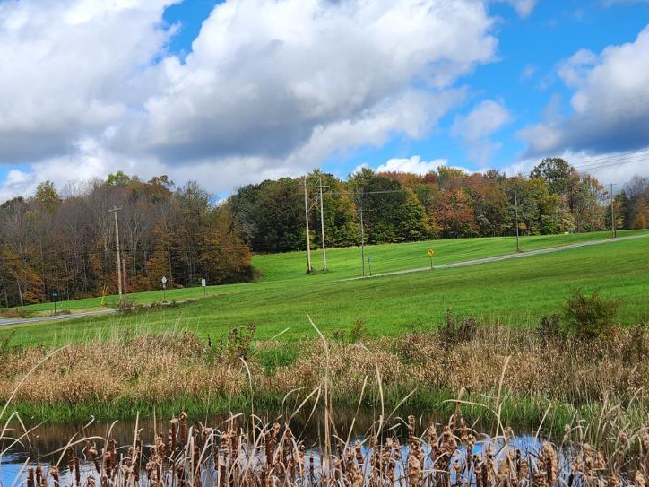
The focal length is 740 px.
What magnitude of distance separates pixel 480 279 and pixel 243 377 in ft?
86.3

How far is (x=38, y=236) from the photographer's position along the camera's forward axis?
2968 inches

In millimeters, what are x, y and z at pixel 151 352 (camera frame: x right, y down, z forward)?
(-4077, 2610, 17210)

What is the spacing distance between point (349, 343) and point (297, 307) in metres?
15.4

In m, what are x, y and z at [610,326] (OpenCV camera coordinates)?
(5.75, 1.70, 15.03)

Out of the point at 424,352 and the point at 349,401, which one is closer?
the point at 349,401

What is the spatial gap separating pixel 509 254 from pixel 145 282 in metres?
37.4

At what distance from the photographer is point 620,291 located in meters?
28.0

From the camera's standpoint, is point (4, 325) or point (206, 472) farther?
point (4, 325)

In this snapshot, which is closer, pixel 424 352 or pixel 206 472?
pixel 206 472

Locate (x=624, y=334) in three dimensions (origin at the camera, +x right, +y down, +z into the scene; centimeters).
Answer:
(600, 188, 1498)

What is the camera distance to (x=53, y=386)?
592 inches

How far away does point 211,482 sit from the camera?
609cm

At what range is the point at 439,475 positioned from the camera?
4493mm

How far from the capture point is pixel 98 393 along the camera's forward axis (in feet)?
48.4

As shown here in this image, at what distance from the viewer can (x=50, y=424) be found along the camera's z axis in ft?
46.3

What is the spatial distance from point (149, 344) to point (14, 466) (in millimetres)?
8087

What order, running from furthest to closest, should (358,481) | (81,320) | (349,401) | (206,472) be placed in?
1. (81,320)
2. (349,401)
3. (206,472)
4. (358,481)

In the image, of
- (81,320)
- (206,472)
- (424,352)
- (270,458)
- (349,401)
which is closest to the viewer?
(270,458)

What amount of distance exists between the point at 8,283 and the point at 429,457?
7621 cm

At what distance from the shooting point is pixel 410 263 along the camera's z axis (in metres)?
67.4

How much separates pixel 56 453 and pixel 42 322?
2836 centimetres

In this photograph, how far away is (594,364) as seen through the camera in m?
12.9
